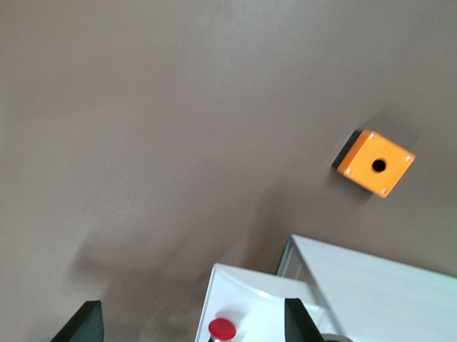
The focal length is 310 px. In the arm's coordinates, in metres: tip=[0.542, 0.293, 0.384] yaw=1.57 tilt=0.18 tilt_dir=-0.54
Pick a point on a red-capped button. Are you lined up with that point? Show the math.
Red-capped button: at (221, 328)
Spot straight below the gripper: (226, 167)
Gap right in the image ≈ 0.002 m
Gap up in the image ≈ -0.179 m
Image right, in the arm's axes = (cos(yaw), sin(yaw)) = (cos(1.57), sin(1.57)) = (0.001, 1.000)
Image up, in the arm's axes = (-sin(yaw), cos(yaw)) = (-1.000, 0.001)
Move = gap right × image right + gap up × image up = 0.002 × (0.001, 1.000) + (-0.179) × (-1.000, 0.001) = (0.179, 0.002) m
Goal = tip + move = (0.542, 0.293) + (0.179, 0.002) = (0.721, 0.295) m
Distance to move = √(0.179² + 0.002²) = 0.179 m
Lined up (within 0.02 m)? 0.179 ≥ 0.02, so no
